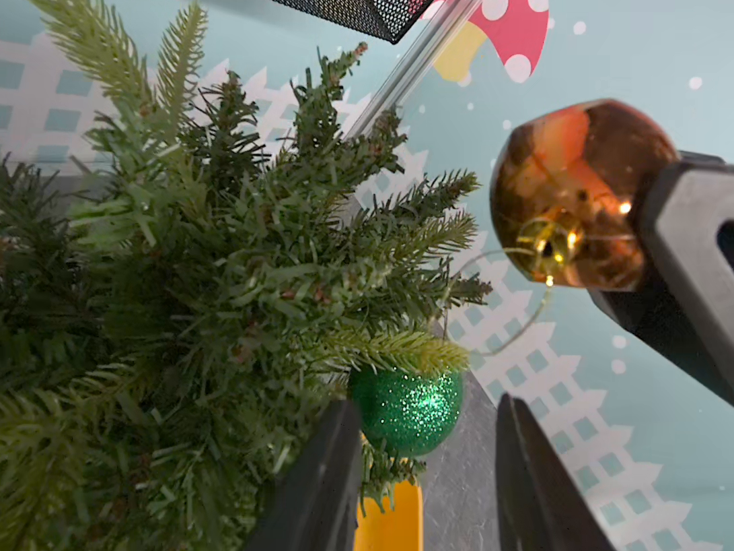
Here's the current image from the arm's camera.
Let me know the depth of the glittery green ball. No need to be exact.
approximately 199 millimetres
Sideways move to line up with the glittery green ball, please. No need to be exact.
left by 5 millimetres
